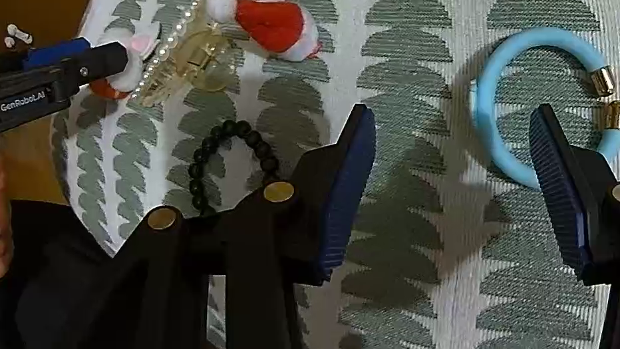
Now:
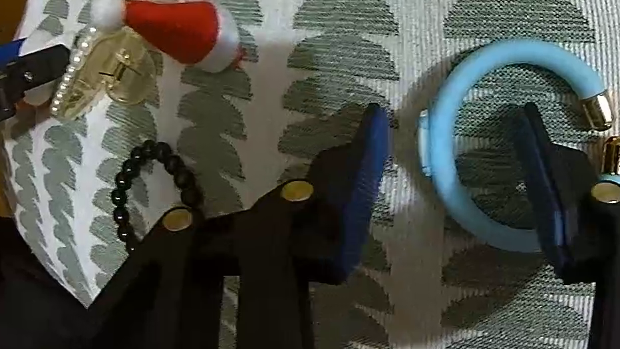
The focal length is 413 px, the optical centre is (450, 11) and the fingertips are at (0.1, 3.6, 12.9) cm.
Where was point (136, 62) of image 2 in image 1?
[219, 55]
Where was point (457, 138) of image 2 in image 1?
[497, 104]
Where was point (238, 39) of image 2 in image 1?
[317, 34]
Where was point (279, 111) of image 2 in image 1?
[353, 89]
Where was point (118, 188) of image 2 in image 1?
[195, 163]
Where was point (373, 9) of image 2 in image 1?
[431, 9]
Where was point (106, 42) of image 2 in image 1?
[196, 36]
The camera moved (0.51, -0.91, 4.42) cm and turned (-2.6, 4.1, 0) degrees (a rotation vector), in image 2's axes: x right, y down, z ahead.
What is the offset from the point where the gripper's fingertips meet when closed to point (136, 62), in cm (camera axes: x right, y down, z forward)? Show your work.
In image 1: (219, 55)
Lens distortion: too large to triangulate
Depth by eye ~ 15.4 cm
Right of the camera ~ -15.0 cm
Down from the camera ~ 2.4 cm
Offset = (right, down, depth) - fingertips = (-15.0, 2.4, 15.4) - (0.1, 3.6, 12.9) = (-15.1, -1.2, 2.5) cm
Between the fingers? no
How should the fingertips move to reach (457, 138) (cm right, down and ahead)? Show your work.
In image 1: (497, 104)
Lens distortion: small
With the camera's turn undone = (497, 104) rotated by (2.6, -4.1, 0) degrees = (467, 84)
Parallax in y = 84 - 138 = -54 px
Pixels from centre = 84 - 11 = 73 px
Depth = (focal length * move down - pixels from centre * move ahead) / parallax = (413 * (-0.91) - 73 * 4.42) / (-54) = (-375.83 - 322.66) / (-54) = -698.49 / (-54) = 12.9 cm
Right of the camera = (x - centre x) * depth / focal length = (457 - 450) * 12.9 / 413 = 0.2 cm
Down from the camera = (y - centre y) * depth / focal length = (138 - 11) * 12.9 / 413 = 4.0 cm
Offset = (right, down, depth) - fingertips = (0.2, 4.0, 12.9) - (0.1, 3.6, 12.9) = (0.1, 0.4, 0.0) cm
Between the fingers? yes
